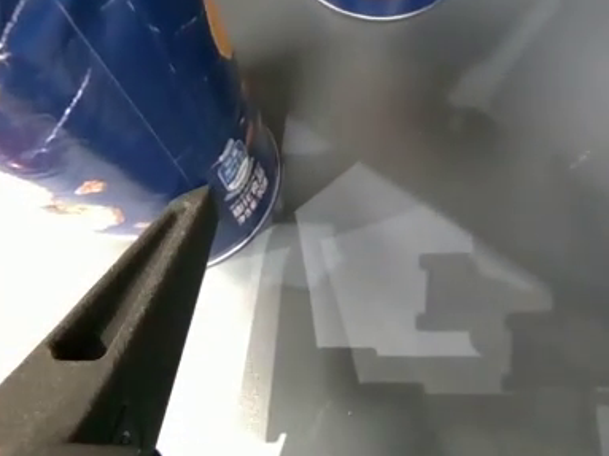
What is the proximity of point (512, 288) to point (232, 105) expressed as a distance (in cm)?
10.9

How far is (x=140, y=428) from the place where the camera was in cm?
8.9

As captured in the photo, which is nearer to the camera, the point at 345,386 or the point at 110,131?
the point at 110,131

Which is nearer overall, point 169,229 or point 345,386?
point 169,229

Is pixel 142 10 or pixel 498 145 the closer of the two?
pixel 142 10

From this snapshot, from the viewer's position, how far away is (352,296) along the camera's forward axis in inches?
6.99

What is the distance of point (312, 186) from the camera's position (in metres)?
0.194

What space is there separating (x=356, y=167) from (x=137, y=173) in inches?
3.58

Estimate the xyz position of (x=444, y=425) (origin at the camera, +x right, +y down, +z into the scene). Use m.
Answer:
(0.044, 0.061, 0.159)

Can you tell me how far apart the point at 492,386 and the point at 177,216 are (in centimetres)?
11.0

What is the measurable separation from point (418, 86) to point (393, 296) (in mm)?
86

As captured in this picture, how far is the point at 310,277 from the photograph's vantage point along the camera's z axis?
0.596 feet

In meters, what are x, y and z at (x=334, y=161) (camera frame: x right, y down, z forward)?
(0.012, -0.025, 0.197)

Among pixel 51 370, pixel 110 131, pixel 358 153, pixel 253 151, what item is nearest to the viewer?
pixel 51 370

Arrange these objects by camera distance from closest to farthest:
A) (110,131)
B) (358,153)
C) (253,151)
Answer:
(110,131) → (253,151) → (358,153)

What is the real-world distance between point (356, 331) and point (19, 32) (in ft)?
0.403

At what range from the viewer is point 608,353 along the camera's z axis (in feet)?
0.527

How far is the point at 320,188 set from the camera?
194 millimetres

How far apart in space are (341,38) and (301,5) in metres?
0.025

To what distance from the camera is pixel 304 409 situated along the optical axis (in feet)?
0.545

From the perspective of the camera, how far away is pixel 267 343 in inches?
6.88

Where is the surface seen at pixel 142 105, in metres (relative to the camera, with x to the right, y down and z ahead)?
(-0.031, -0.024, 0.109)

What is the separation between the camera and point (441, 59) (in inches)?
8.21
